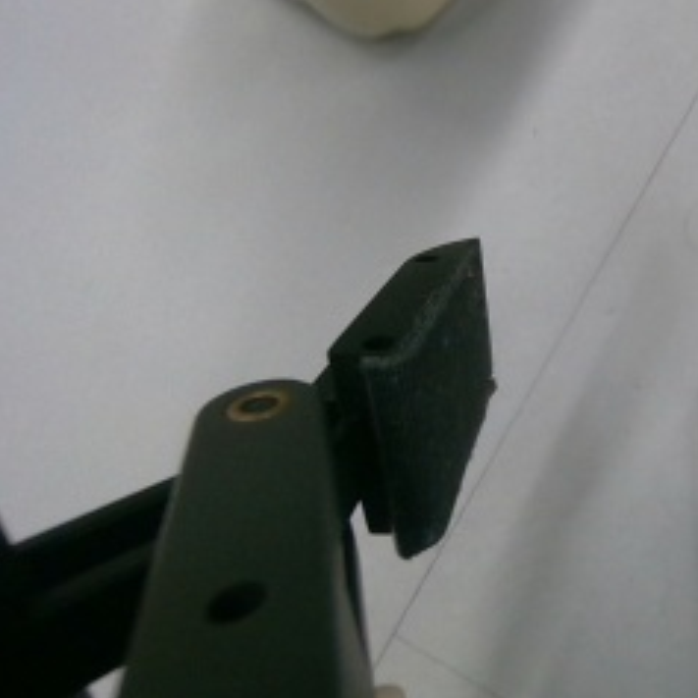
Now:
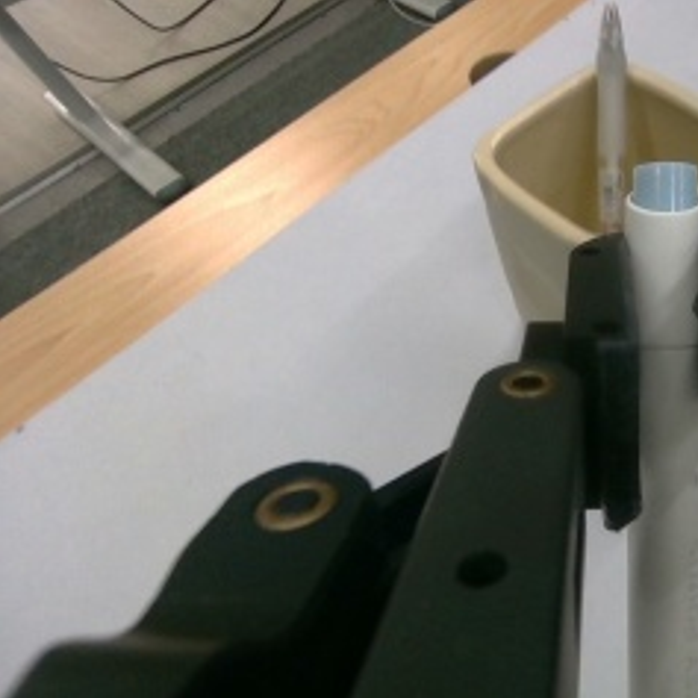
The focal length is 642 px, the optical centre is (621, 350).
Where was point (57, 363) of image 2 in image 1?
out of view
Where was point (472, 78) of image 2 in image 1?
out of view
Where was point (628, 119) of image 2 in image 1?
out of view
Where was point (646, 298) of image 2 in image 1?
moved
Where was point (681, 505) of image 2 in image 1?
moved
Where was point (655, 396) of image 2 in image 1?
moved
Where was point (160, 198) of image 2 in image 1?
out of view
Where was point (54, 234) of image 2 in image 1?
out of view
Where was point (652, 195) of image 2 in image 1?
moved
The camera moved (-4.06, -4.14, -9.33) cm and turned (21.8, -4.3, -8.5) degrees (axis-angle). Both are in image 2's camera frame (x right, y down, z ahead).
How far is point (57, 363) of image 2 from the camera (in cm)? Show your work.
In image 1: out of view, so can't triangulate
Depth by eye ≈ 34.1 cm
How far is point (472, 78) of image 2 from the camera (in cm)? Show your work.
In image 1: out of view, so can't triangulate
Depth by eye ≈ 45.6 cm
